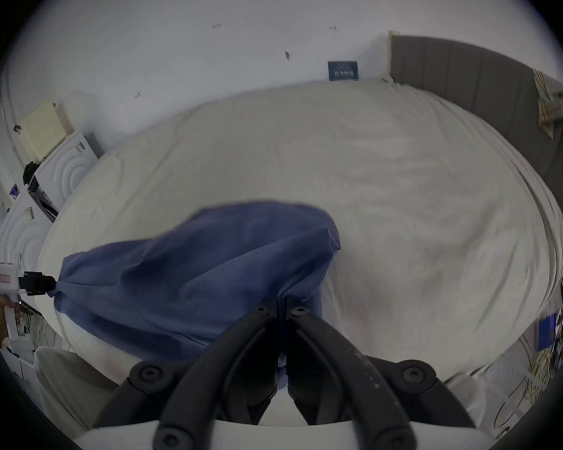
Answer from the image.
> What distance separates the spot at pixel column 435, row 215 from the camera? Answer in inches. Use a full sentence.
Looking through the camera, the spot at pixel column 435, row 215 is about 7.3 in away.
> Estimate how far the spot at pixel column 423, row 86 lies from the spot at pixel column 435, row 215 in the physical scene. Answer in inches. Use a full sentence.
The actual distance between the spot at pixel column 435, row 215 and the spot at pixel column 423, row 86 is close to 29.4 in.
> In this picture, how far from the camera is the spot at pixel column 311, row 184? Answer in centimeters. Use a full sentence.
The distance between the lens and the spot at pixel column 311, row 184 is 25.9 cm.
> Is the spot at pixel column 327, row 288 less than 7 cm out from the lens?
no
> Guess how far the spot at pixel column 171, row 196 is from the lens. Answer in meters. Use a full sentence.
The spot at pixel column 171, row 196 has a depth from the camera of 0.306 m.
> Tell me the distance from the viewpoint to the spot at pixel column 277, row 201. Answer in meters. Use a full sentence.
The distance between the lens and the spot at pixel column 277, row 201 is 0.245 m.
